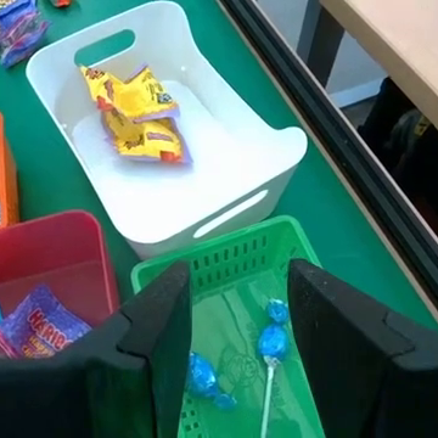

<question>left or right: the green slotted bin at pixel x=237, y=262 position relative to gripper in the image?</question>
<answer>Right</answer>
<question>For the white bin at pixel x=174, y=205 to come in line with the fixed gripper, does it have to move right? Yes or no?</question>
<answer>Yes</answer>
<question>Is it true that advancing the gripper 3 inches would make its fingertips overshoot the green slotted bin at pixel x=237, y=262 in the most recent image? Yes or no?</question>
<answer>No</answer>
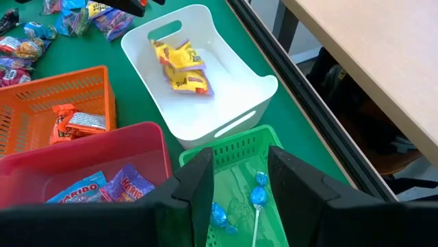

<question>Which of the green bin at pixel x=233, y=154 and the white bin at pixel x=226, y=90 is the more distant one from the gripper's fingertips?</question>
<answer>The white bin</answer>
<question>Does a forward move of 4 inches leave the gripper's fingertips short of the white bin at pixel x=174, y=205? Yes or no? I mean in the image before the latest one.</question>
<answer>Yes</answer>
